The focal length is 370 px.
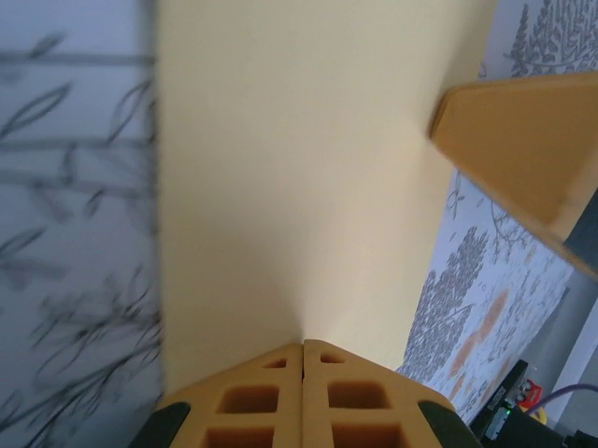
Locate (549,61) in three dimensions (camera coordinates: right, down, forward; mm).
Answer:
(104, -66, 148)

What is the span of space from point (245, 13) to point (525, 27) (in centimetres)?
11.3

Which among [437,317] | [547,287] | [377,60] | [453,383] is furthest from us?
[547,287]

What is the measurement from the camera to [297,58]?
62 mm

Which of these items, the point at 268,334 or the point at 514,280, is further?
the point at 514,280

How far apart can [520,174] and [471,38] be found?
41 millimetres

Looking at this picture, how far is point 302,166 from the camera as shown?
72 millimetres

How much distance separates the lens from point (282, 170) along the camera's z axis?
0.07 metres

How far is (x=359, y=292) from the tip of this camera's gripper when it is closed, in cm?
2.5

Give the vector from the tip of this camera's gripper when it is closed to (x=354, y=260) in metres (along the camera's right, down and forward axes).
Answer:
(0.014, -0.025, 0.004)

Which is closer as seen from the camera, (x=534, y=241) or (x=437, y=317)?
(x=437, y=317)

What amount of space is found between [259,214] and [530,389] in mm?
659

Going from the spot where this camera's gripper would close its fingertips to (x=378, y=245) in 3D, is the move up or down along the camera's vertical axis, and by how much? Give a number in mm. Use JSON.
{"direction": "up", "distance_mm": 29}

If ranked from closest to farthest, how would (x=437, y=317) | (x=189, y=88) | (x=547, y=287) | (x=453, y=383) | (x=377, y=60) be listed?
(x=189, y=88) < (x=377, y=60) < (x=437, y=317) < (x=453, y=383) < (x=547, y=287)

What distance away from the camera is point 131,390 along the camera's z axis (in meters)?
0.06

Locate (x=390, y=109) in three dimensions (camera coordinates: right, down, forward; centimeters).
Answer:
(2.2, -2.6, 8.5)

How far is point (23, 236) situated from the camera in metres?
0.04

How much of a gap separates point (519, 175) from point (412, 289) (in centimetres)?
6.0

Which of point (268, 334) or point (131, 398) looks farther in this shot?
point (268, 334)

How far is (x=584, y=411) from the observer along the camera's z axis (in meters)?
0.62

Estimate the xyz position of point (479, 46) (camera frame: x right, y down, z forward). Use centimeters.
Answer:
(5.2, -5.1, 10.3)

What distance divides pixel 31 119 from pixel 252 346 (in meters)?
0.06

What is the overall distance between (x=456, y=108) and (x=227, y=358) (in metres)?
0.08

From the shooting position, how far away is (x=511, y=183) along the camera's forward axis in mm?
86

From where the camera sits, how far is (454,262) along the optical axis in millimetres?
154

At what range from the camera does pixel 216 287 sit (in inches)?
2.66

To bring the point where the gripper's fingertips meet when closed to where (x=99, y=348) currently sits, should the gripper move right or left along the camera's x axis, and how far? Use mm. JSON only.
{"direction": "left", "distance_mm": 32}
